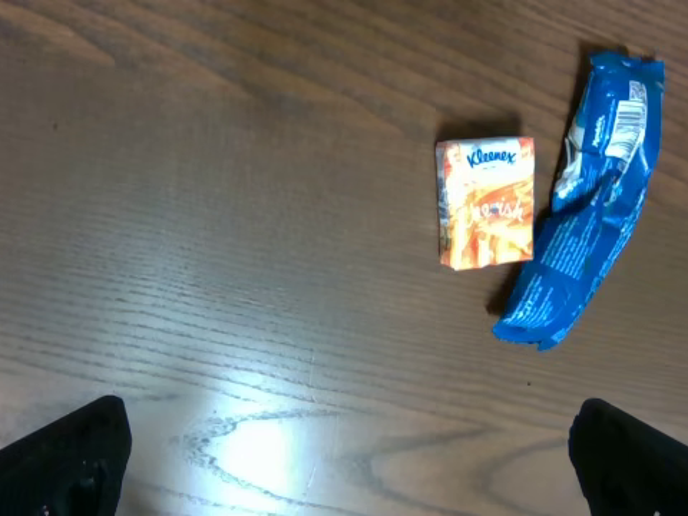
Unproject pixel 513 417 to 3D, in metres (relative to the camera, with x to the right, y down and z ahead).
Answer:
(0.125, 0.117, 0.339)

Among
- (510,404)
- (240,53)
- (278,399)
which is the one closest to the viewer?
(240,53)

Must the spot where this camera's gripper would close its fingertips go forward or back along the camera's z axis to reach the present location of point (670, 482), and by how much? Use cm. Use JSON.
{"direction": "back", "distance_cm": 2.7}

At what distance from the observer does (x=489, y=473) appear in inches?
13.65

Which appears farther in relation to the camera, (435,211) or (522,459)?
(522,459)

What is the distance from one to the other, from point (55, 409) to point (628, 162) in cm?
37.2

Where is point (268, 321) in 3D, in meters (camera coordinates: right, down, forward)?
(-0.046, 0.039, 0.286)

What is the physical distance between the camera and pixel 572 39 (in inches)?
11.20

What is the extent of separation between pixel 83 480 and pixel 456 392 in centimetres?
27.8

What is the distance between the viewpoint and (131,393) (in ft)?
0.92

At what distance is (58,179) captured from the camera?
0.808ft

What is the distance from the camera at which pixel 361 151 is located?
0.901 ft

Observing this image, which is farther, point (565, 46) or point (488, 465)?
point (488, 465)

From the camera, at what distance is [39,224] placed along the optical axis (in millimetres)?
249

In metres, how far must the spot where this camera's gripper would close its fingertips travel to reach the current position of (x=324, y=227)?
0.19

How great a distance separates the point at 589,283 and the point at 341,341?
16.1 cm

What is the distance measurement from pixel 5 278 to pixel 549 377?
13.92 inches

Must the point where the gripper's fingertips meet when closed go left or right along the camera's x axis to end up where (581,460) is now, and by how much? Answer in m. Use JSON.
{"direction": "right", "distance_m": 0.048}

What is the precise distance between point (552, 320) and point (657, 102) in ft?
0.47

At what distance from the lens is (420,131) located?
27.9 cm

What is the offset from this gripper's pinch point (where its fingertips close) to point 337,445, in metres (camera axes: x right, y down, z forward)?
(-0.004, 0.093, 0.221)

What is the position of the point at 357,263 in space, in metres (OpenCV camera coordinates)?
(0.008, 0.003, 0.289)

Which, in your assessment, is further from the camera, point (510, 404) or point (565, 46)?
point (510, 404)

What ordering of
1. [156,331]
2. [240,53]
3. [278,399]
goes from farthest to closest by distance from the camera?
[278,399] → [156,331] → [240,53]

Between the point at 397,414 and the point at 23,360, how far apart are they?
232 millimetres

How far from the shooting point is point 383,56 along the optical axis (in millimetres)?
265

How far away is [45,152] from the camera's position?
24.2 cm
